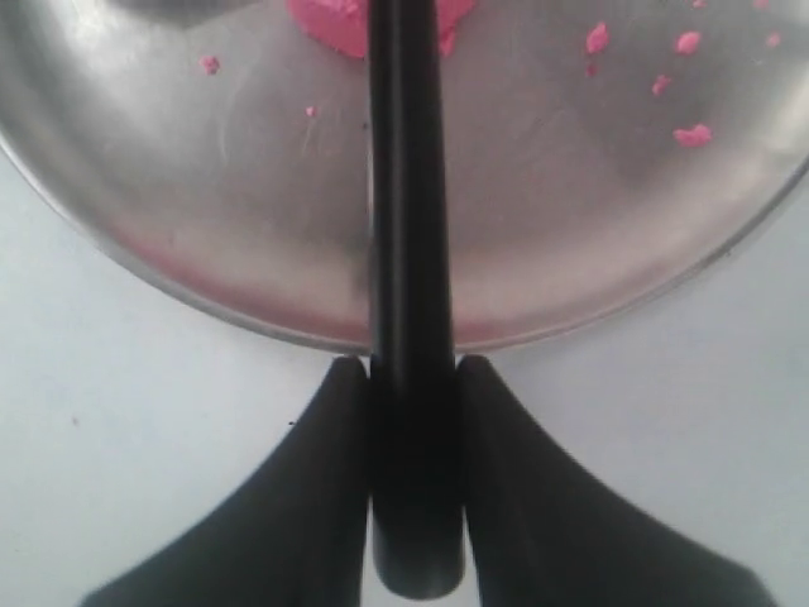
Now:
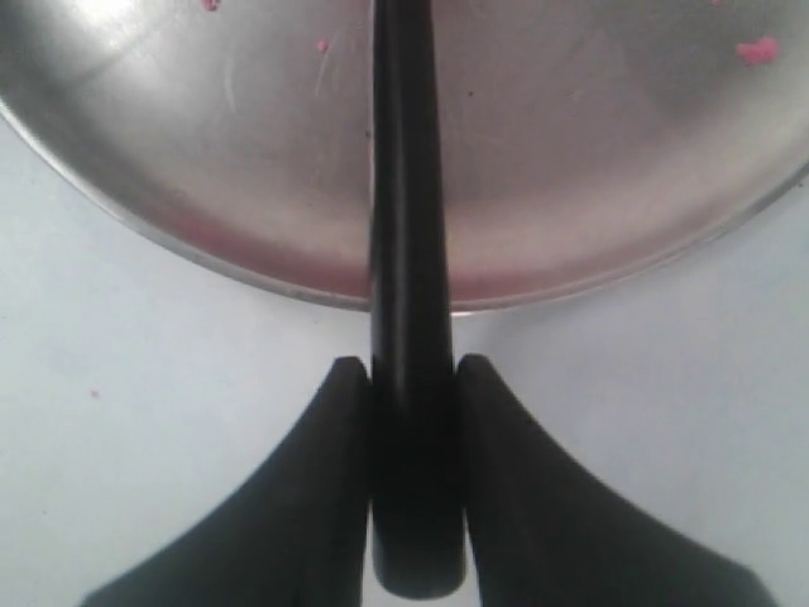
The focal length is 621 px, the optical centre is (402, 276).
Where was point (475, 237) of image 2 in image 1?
hidden
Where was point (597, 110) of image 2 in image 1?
[553, 180]
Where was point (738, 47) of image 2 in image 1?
[677, 132]
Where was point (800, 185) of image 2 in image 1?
[729, 254]
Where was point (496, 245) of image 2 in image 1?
[461, 297]
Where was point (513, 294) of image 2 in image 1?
[476, 341]
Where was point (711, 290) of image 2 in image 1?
[651, 344]
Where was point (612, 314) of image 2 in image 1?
[564, 363]
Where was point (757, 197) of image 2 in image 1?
[691, 264]
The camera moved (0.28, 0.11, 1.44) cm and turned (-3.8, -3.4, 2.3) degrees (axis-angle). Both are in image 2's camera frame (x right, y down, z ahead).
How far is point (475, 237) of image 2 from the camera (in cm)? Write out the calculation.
In image 1: hidden, so can't triangulate
Depth ≈ 16.2 cm
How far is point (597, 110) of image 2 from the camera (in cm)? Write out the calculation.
In image 1: (553, 180)
Lens distortion: small
With the camera's turn undone = (553, 180) rotated by (3.8, 3.4, -2.3) degrees = (590, 128)
Parallax in y = 128 - 110 = 18 px
Pixels from centre = 128 - 276 = -148 px
Depth = (focal length * move down - pixels from centre * move ahead) / parallax = (621 * 0.11 - (-148) * 1.44) / 18 = (68.31 - (-213.12)) / 18 = 281.43 / 18 = 15.6 cm
